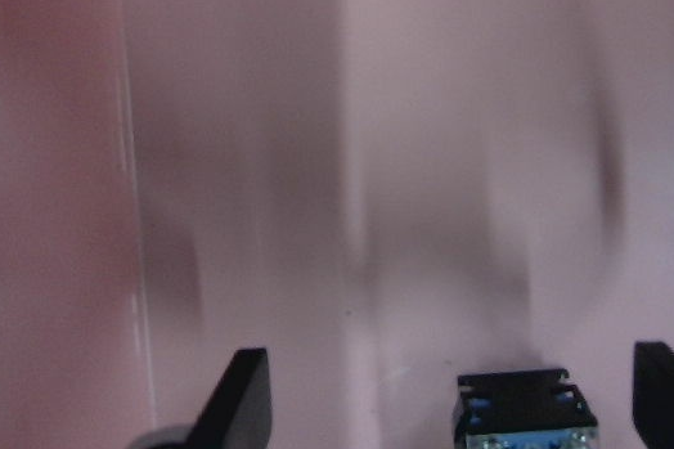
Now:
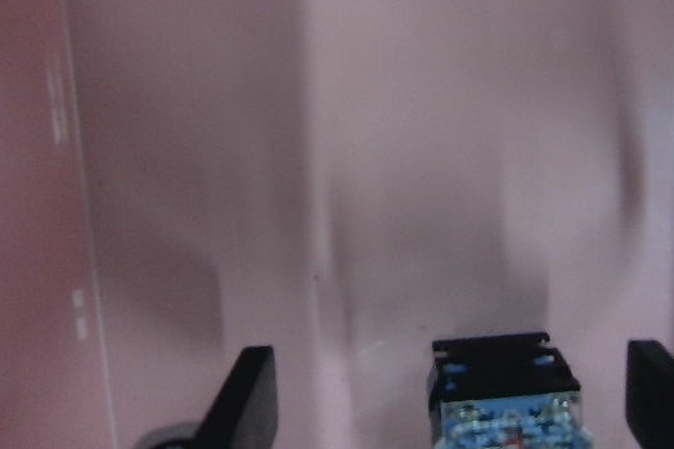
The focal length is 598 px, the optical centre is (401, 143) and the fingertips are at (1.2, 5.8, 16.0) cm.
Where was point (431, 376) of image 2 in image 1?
[457, 409]
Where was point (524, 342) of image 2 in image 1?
[544, 378]
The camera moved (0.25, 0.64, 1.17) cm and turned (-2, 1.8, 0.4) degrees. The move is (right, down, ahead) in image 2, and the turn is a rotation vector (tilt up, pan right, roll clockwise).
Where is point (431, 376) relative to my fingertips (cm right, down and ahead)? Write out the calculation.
Match in image 1: (457, 409)
Lens distortion: small
With the camera's turn undone = (457, 409) rotated by (2, -1.8, -0.4) degrees = (439, 383)
Parallax in x = 439 - 431 = 8 px, too small to triangulate
Depth ≈ 13.9 cm
Right of the camera = (x - centre x) × depth / focal length = (431 - 401) × 13.9 / 598 = 0.7 cm
Down from the camera = (y - centre y) × depth / focal length = (376 - 143) × 13.9 / 598 = 5.4 cm
From the fingertips = (right, down, depth) - fingertips = (0.7, 5.4, 13.9) - (1.2, 5.8, 16.0) = (-0.5, -0.4, -2.1) cm
Between the fingers? yes
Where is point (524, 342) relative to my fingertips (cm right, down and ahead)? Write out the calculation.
Match in image 1: (544, 378)
Lens distortion: small
With the camera's turn undone = (544, 378) rotated by (2, -1.8, -0.4) degrees = (524, 352)
Parallax in y = 352 - 342 = 10 px
Pixels from centre = 352 - 143 = 209 px
Depth = (focal length × move down - pixels from centre × move ahead) / parallax = (598 × 0.64 - 209 × 1.17) / 10 = (382.72 - 244.53) / 10 = 138.19 / 10 = 13.8 cm
Right of the camera = (x - centre x) × depth / focal length = (524 - 401) × 13.8 / 598 = 2.8 cm
Down from the camera = (y - centre y) × depth / focal length = (342 - 143) × 13.8 / 598 = 4.6 cm
From the fingertips = (right, down, depth) - fingertips = (2.8, 4.6, 13.8) - (1.2, 5.8, 16.0) = (1.6, -1.2, -2.2) cm
Between the fingers? maybe
